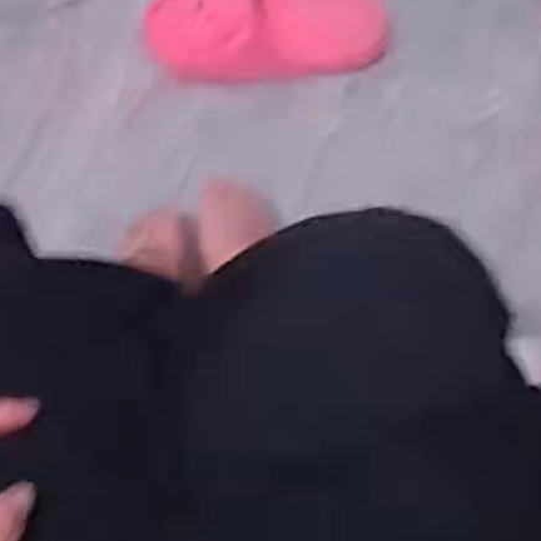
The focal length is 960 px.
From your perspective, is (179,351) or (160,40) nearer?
(179,351)

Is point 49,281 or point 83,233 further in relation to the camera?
point 83,233

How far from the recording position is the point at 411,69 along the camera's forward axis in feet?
3.523

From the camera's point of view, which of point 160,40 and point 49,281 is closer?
point 49,281

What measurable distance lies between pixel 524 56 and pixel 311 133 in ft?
0.864

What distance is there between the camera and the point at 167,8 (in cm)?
106.7

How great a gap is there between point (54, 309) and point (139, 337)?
4.7 cm

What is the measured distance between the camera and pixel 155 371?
0.509 m

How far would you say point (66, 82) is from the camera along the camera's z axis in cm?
110.5

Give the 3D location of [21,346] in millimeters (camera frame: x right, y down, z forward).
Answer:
(-124, 38, 484)

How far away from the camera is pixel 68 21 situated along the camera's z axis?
3.716 feet

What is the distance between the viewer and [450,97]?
1.070 metres

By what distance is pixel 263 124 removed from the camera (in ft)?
3.442

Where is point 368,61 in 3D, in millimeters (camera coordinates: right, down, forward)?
(111, -235, 1073)

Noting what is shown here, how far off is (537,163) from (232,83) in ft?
1.144

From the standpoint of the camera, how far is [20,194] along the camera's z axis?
106.8 cm

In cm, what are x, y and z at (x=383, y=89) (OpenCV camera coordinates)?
(12.8, -20.3, 106.8)

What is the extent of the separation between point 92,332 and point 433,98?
671 millimetres

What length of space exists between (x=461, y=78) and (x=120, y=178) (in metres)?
0.397

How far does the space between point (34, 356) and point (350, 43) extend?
687mm

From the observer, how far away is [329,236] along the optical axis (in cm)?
52.8
